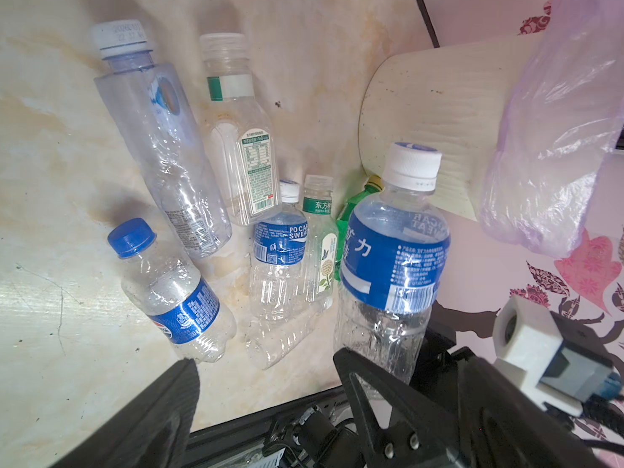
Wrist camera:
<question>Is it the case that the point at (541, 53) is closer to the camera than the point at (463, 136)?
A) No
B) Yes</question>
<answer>B</answer>
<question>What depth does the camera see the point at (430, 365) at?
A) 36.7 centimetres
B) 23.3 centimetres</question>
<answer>B</answer>
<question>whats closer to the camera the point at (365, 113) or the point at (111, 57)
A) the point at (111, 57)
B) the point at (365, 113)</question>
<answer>A</answer>
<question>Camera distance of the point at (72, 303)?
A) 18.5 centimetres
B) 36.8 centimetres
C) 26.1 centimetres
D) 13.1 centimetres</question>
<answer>C</answer>
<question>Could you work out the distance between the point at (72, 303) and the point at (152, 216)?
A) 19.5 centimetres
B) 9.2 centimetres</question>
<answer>B</answer>
